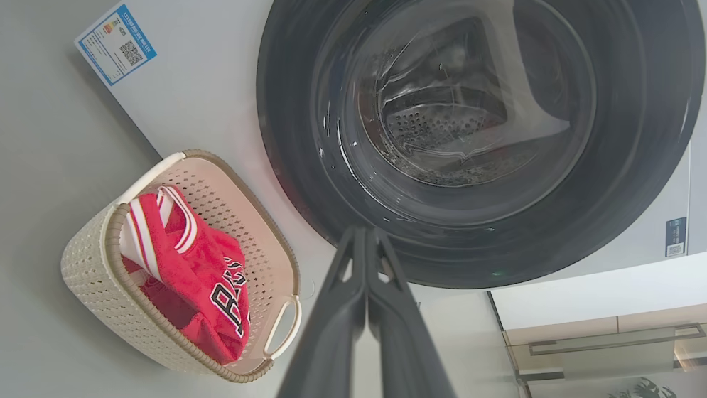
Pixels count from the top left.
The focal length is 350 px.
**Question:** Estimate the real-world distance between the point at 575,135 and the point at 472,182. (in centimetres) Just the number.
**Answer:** 13.2

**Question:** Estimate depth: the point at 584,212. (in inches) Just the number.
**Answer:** 15.7

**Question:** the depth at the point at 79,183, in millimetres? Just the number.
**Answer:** 427

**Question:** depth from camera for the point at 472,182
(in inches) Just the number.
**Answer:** 18.5

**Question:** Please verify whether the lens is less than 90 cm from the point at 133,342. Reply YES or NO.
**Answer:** YES

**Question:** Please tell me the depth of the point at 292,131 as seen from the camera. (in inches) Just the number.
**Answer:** 16.3

